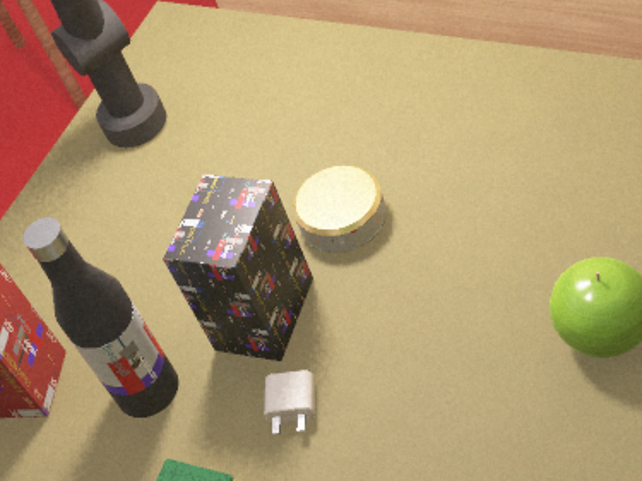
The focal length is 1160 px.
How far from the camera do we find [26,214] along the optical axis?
1.223 m

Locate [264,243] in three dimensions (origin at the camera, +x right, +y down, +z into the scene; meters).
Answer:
(-0.047, 0.003, 0.967)

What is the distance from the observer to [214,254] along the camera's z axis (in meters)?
0.934

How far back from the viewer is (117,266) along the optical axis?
3.759 ft

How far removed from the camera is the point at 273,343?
1005 millimetres

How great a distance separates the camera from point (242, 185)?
0.974m

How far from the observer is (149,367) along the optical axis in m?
0.986

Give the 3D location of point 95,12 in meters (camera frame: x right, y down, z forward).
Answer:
(-0.222, -0.224, 1.122)

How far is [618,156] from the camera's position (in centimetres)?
107.9

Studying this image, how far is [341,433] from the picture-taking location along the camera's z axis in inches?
38.13

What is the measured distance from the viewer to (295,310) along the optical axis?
104.4cm
